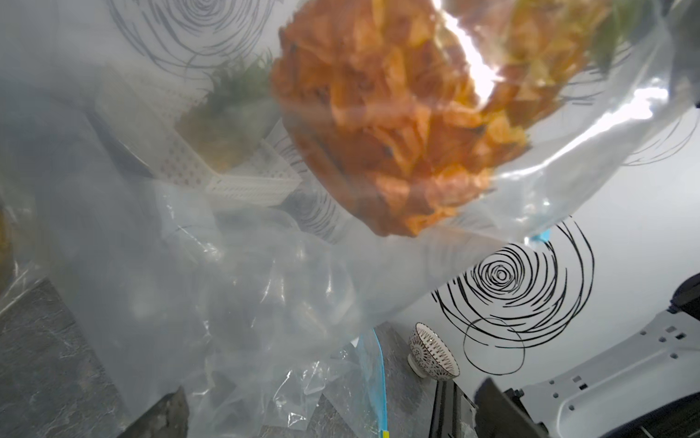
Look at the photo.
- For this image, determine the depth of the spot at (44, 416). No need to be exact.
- 18 centimetres
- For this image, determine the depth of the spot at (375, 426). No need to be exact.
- 39 centimetres
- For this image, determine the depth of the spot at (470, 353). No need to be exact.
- 71 centimetres
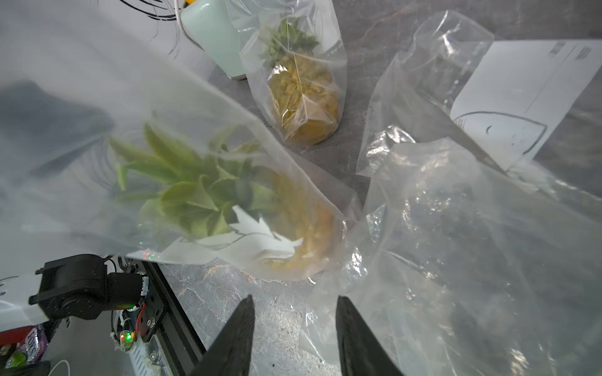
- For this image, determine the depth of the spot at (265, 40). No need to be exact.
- 29 centimetres
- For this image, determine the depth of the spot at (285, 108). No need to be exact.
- 27 centimetres
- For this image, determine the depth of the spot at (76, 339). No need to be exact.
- 52 centimetres
